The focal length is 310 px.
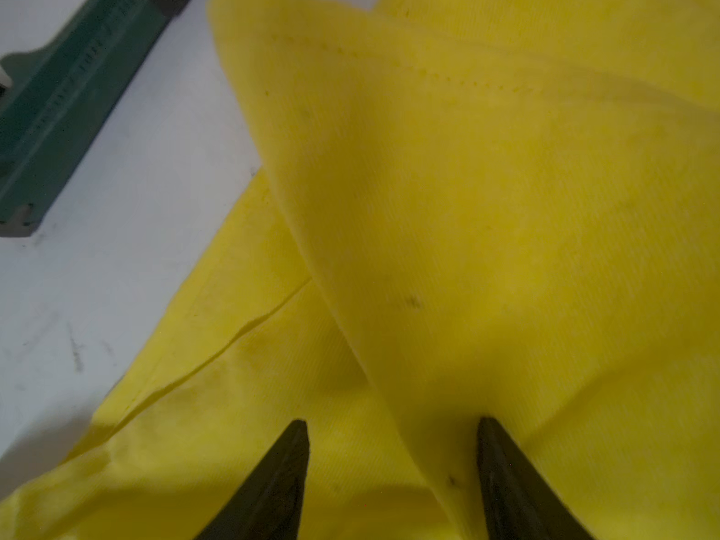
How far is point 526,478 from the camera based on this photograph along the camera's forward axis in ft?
0.220

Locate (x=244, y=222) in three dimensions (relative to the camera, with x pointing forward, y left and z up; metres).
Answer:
(0.129, 0.045, 0.018)

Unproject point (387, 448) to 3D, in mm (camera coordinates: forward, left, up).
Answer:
(108, -10, -58)

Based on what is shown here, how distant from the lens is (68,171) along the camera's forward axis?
0.151m

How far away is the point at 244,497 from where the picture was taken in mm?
67

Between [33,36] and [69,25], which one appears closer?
[69,25]

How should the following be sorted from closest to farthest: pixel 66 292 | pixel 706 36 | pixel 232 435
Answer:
pixel 706 36 → pixel 232 435 → pixel 66 292

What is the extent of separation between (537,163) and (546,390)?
0.210 feet

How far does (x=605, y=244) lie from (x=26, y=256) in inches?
9.45

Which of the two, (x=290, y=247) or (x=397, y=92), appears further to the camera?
(x=290, y=247)

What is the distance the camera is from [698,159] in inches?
2.84

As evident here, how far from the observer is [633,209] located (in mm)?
77

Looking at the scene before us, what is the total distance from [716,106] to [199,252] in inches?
7.08

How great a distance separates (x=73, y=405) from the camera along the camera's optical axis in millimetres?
156

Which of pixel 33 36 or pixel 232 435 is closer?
pixel 232 435

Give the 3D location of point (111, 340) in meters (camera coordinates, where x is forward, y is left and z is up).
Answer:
(0.149, 0.108, -0.029)

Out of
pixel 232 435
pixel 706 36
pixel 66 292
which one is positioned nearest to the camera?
pixel 706 36

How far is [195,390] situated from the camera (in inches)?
5.15

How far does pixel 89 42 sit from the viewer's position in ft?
0.427

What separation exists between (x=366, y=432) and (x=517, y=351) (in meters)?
0.058

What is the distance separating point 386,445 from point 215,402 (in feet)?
0.223

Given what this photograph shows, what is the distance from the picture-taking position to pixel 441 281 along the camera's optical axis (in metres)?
0.097

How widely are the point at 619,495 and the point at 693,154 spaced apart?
0.093 m
